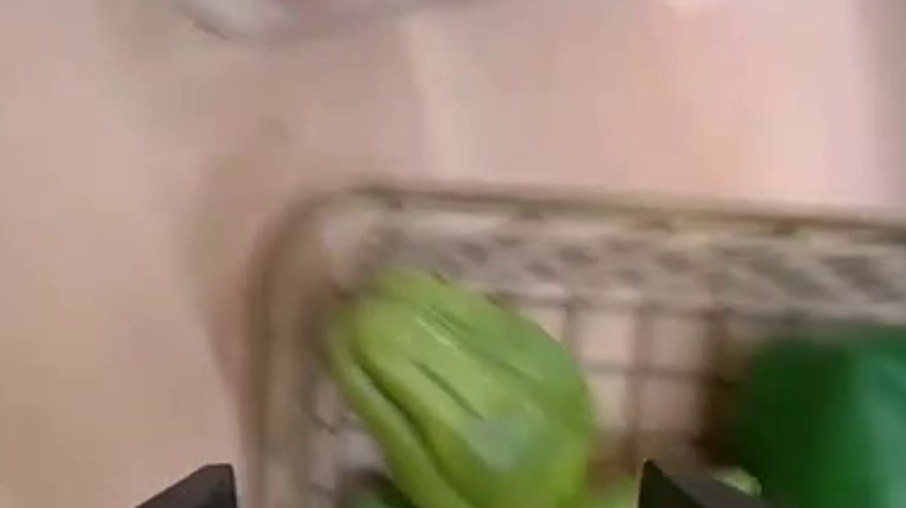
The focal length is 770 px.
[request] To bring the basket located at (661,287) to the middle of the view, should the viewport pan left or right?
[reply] right
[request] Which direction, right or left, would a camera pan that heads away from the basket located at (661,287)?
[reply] left
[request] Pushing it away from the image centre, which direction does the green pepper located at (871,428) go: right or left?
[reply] right
